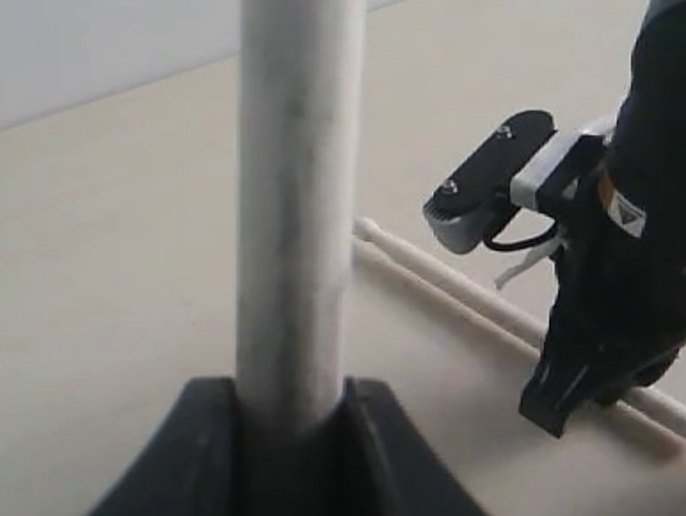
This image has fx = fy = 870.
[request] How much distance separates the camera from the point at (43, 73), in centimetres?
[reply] 63.9 cm
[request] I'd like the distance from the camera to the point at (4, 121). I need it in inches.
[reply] 25.8 in
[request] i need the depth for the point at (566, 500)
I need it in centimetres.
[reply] 44.7 cm
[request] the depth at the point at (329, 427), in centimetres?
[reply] 10.6 cm
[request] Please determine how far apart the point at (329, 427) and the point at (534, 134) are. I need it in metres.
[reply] 0.328 m
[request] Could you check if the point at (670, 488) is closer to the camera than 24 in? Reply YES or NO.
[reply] YES
